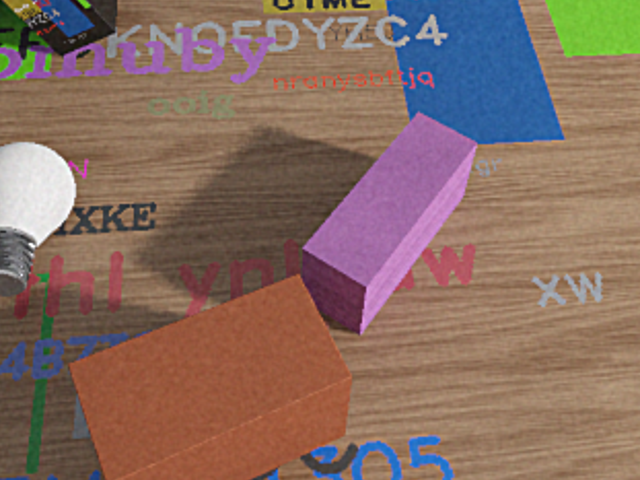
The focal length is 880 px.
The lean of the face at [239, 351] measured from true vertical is 90°.
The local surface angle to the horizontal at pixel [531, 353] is 0°.
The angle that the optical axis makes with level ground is 57°.
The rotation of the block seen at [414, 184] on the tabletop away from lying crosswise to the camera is 55°.
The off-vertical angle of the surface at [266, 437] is 0°.
